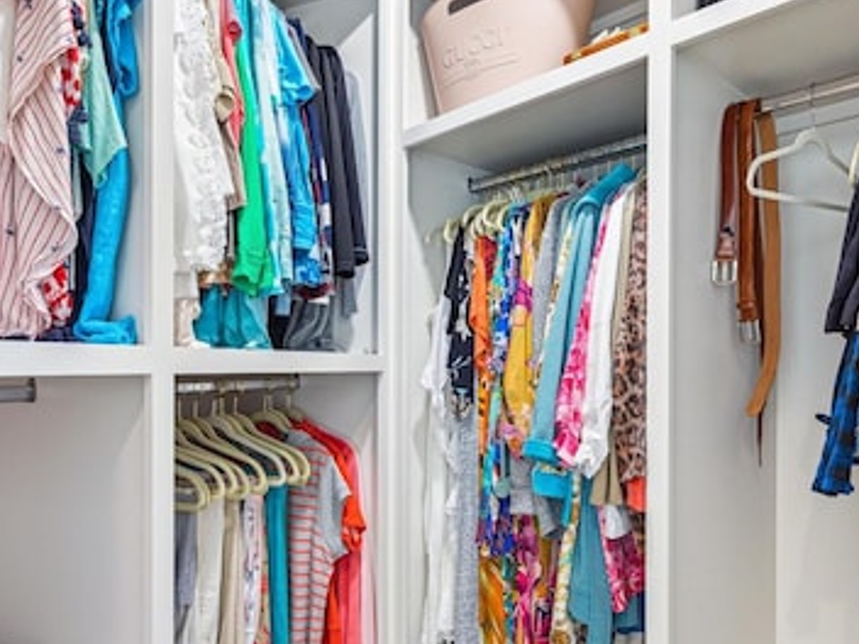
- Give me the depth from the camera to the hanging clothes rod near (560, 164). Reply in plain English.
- Maybe 1.85 meters.
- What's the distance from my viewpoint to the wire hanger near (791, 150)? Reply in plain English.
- Roughly 1.32 meters from the viewpoint.
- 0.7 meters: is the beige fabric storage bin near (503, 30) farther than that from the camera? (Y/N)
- Y.
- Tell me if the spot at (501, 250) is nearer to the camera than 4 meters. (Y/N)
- Y.
